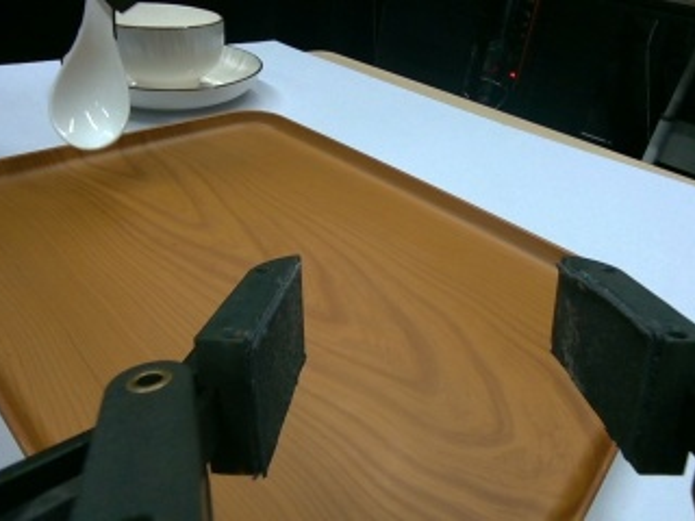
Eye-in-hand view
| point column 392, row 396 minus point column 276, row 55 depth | -0.451 m |
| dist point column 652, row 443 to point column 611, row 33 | 1.630 m |
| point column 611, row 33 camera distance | 1.337 m |
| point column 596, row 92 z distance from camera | 1.432 m |
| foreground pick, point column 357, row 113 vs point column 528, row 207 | Point column 528, row 207 |
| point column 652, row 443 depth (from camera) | 0.070 m |
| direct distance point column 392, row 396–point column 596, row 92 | 1.573 m |
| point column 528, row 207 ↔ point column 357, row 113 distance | 0.218 m |
